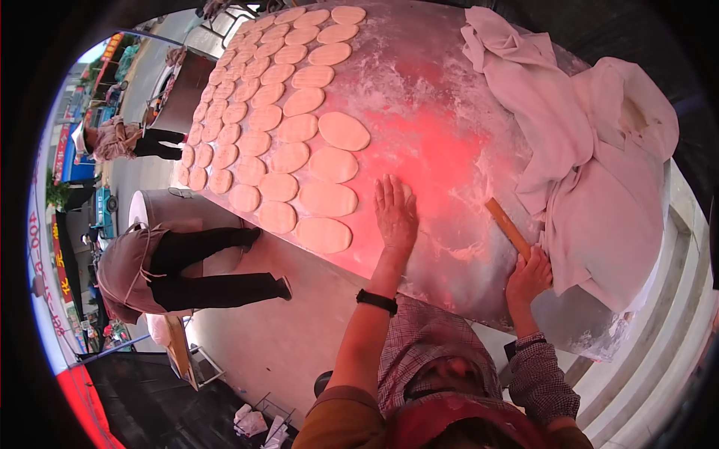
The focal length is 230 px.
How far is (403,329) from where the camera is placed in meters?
0.620

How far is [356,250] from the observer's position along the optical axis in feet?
1.701

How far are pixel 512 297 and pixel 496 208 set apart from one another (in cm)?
18.7

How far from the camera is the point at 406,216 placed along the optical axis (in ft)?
1.440

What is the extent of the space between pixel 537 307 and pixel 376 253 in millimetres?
406

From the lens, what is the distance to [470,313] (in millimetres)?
474

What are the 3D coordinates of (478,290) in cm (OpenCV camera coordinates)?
(21.7, 11.5, 46.6)

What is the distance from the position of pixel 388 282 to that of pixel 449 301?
0.171 meters

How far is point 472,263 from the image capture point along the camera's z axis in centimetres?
46.4

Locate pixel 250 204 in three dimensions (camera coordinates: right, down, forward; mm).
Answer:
(-378, -99, 590)

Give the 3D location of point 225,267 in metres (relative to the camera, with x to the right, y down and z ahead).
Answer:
(-1.255, 0.236, 1.557)

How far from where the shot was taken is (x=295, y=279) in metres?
1.546

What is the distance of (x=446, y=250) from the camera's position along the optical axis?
473 mm

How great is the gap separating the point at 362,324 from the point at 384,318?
4.2 cm

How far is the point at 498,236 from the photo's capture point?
442mm

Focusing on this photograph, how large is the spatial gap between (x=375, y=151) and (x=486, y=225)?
292 mm

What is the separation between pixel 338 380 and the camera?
25.8 cm

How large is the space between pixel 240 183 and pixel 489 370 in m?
0.885
